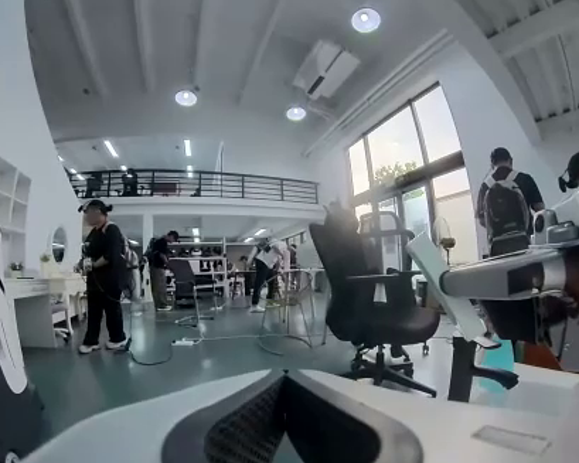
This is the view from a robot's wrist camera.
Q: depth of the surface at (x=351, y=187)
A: ~6218mm.
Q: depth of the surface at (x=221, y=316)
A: ~3095mm.
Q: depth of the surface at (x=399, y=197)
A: ~4668mm.
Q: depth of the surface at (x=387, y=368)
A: ~1018mm.
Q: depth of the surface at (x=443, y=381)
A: ~1005mm.
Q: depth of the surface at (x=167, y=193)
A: ~5342mm.
